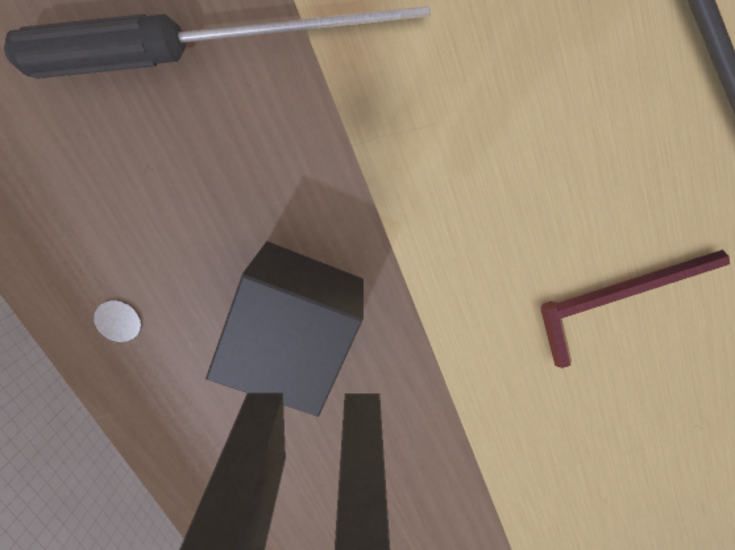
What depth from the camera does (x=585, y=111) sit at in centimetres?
17.0

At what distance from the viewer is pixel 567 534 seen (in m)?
0.24

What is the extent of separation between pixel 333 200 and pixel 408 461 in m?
0.13

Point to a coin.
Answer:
[117,320]

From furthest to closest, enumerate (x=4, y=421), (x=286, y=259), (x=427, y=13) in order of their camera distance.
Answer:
(x=4, y=421), (x=286, y=259), (x=427, y=13)

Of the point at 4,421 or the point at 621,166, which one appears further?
the point at 4,421

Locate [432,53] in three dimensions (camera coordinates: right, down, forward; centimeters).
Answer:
(2.3, -7.8, 16.4)

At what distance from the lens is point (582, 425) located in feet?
0.71

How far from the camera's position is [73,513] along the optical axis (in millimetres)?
412

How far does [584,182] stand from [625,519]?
180 mm

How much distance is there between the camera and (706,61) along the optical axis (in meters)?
0.17

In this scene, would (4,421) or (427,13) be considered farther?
(4,421)

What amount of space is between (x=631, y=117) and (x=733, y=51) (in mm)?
36

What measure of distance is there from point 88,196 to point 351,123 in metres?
0.11

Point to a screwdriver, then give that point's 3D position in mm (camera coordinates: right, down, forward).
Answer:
(144, 40), at (-71, -75, 149)

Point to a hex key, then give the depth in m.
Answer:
(617,294), 0.187 m

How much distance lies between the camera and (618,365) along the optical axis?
0.21 m

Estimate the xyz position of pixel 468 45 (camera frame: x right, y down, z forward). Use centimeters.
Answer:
(3.6, -8.1, 16.3)

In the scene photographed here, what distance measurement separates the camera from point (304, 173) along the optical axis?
0.590ft

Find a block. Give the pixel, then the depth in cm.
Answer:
(289, 328), 15.5 cm

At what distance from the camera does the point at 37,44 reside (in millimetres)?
149
